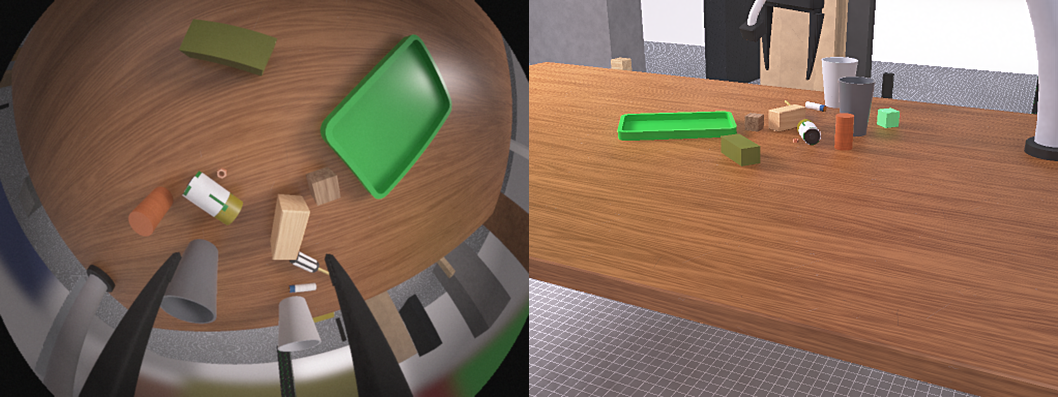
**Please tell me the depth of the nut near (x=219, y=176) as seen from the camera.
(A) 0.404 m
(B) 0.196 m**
(B) 0.196 m

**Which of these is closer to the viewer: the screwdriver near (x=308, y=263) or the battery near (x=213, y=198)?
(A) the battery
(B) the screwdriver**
(A) the battery

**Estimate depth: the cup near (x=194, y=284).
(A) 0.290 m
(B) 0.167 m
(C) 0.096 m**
(B) 0.167 m

